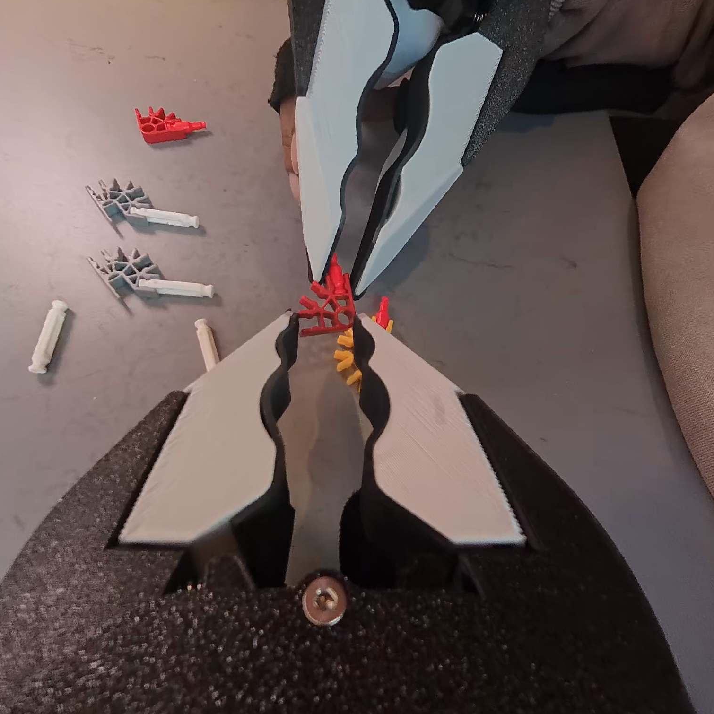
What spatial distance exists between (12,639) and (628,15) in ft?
1.241

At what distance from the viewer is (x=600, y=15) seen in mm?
240

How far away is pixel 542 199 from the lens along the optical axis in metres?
0.241

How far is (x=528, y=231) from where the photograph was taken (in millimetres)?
228

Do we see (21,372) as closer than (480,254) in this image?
Yes

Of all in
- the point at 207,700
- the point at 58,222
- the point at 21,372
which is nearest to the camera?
the point at 207,700

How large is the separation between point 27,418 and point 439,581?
0.169 meters

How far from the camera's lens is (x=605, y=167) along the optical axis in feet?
0.855

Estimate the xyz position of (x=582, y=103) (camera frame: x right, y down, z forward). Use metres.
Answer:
(0.156, -0.176, 0.278)

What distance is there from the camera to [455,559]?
64 millimetres

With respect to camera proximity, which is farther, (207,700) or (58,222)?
(58,222)

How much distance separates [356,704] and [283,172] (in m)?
0.234

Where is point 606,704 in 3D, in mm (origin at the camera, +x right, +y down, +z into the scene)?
(28, 39, 45)

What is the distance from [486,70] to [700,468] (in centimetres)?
18.8

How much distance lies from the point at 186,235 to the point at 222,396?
13.5 centimetres

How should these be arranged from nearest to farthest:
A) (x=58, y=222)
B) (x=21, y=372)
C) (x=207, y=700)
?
(x=207, y=700) → (x=21, y=372) → (x=58, y=222)

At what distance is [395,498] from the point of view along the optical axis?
71 mm

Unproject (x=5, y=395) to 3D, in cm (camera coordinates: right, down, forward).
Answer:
(-14.4, 1.6, 14.6)

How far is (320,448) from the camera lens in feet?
0.521

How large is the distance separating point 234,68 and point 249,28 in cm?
5.0

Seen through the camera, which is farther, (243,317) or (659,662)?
(243,317)

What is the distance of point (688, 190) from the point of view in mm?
213

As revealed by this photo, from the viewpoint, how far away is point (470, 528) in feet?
0.219
